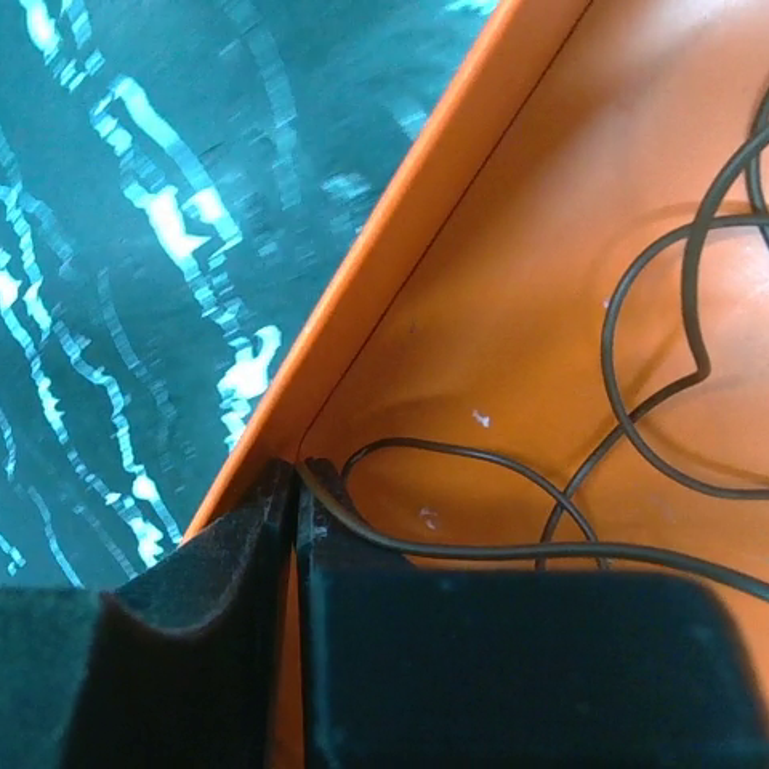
Quick one: lateral offset from the jaws to the orange tray at pixel (x=582, y=136) (mm)? About 49 millimetres right, I think.
How much more forward travel do the fingers need to be level with the orange tray at pixel (x=582, y=136) (mm)? 21 millimetres from the fingertips.
